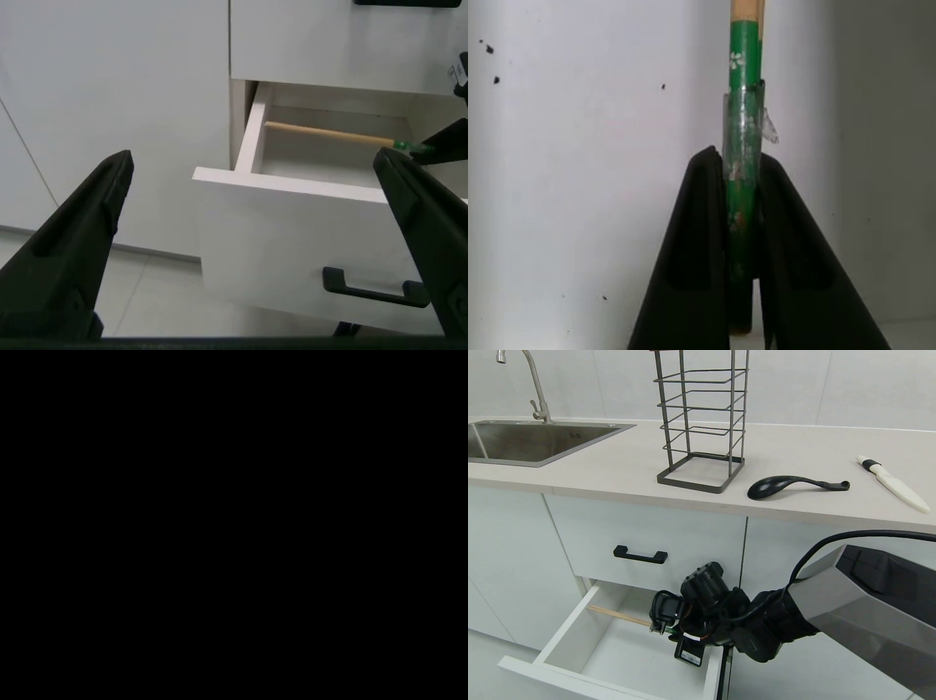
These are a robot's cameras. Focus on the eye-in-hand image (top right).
The drawer floor seen at (553, 136) has a depth from the camera of 20.6 centimeters.
The depth of the point at (880, 234) is 23.3 centimeters.
The point at (481, 190) has a depth from the camera of 20.3 centimeters.
The distance from the point at (873, 79) to the drawer floor seen at (553, 136) is 17.7 centimeters.
The point at (497, 87) is at a depth of 20.5 centimeters.
The distance of the point at (623, 58) from the point at (859, 10) is about 13.7 centimeters.
